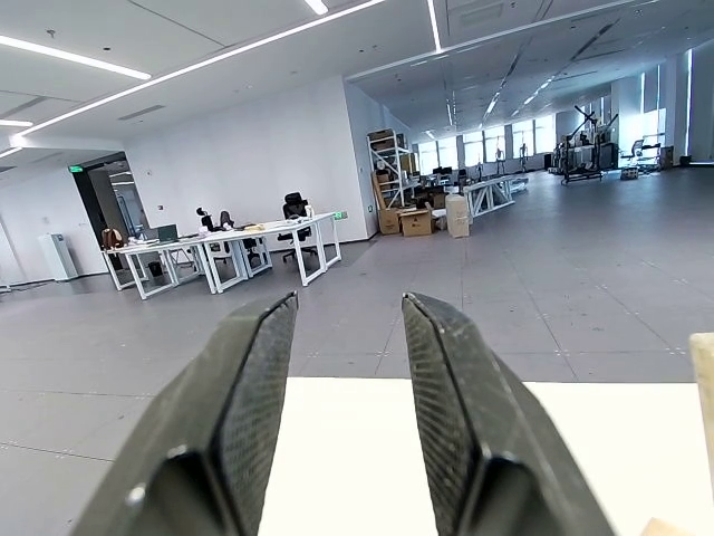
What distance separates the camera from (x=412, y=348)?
8.6 centimetres

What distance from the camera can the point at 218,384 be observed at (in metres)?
0.059
